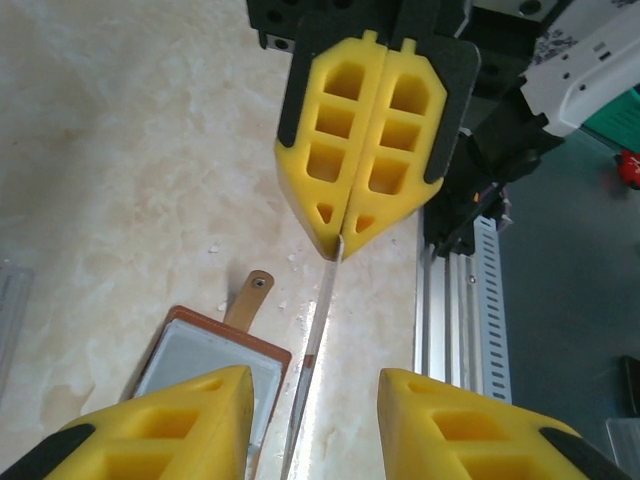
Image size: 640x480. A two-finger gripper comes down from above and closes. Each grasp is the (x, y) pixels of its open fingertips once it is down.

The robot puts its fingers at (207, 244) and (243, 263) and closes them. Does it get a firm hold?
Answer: No

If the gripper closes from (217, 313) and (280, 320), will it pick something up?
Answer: No

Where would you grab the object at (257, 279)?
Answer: [[226, 286], [273, 307]]

